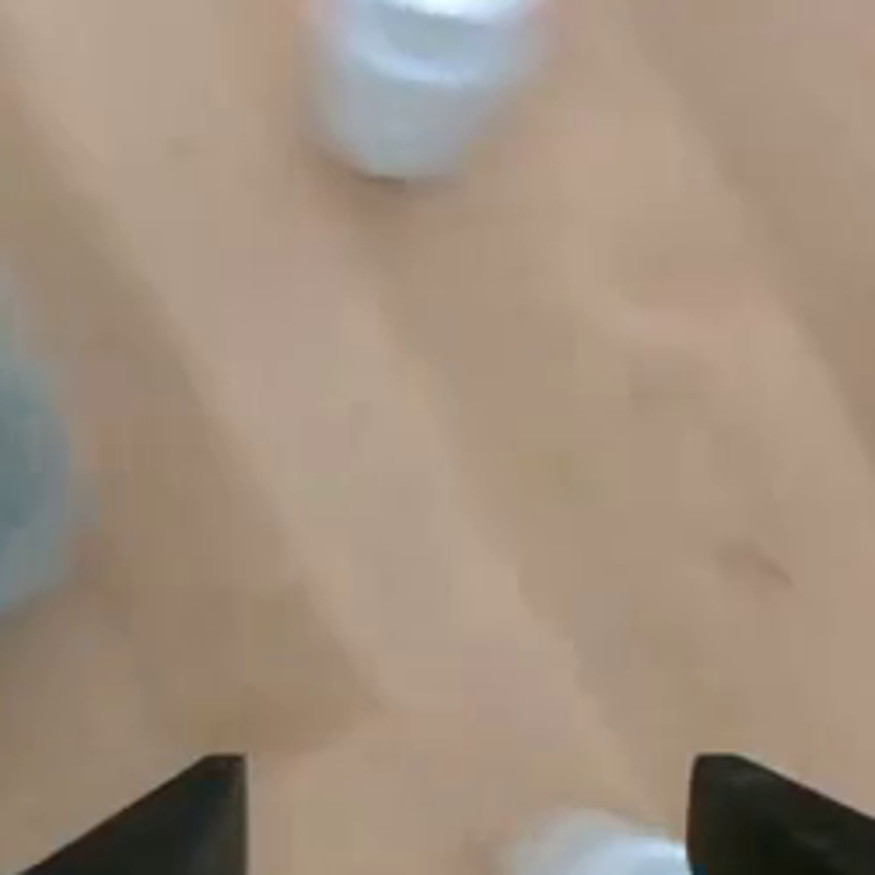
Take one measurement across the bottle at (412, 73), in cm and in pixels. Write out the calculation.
Physical size ≈ 4.3 cm
Edge pixels: (320, 73), (523, 73)
Size in the image = 523 - 320 = 203 px
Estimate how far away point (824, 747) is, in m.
0.284
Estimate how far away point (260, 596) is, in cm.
26.8
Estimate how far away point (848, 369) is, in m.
0.288
